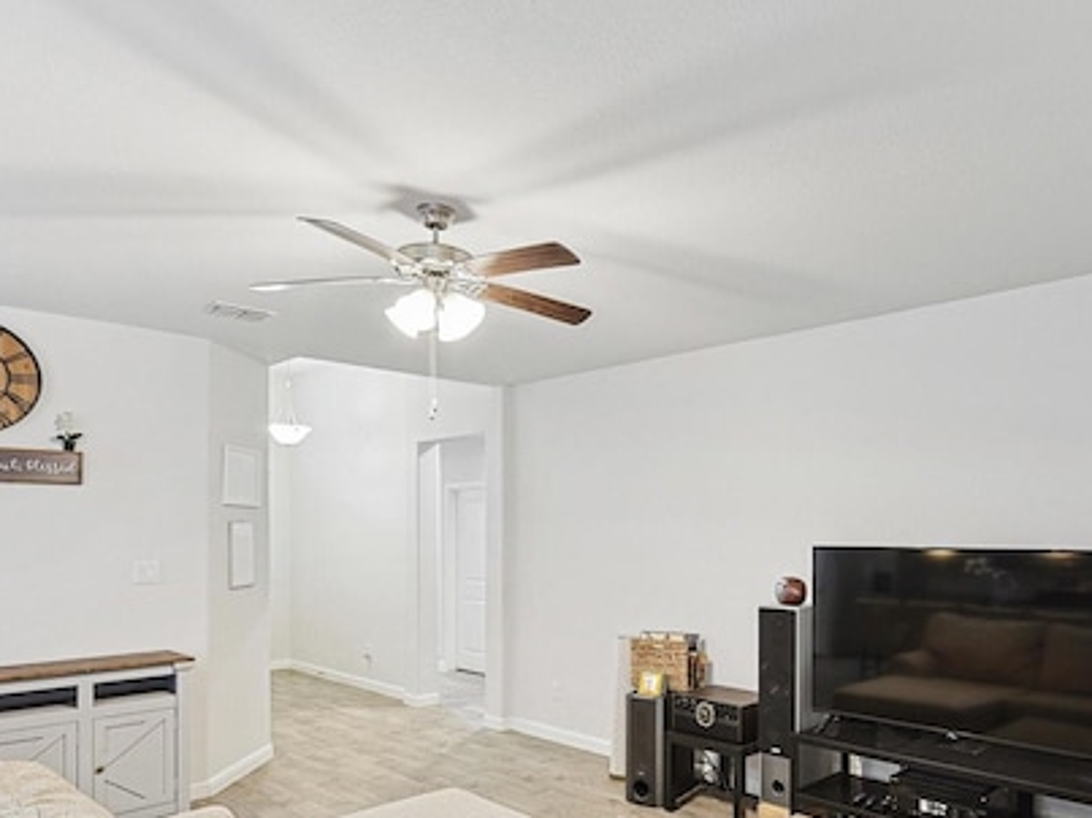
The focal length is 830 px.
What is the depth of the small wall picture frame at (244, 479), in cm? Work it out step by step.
Edge pixels: (243, 446), (240, 508)
True size ≈ 36.8 cm
Size in the image = sqrt((243 - 240)^2 + (508 - 446)^2) = 62 px
Depth = focal length * true size / size in the image = 830 * 36.8 / 62 = 492.6 cm
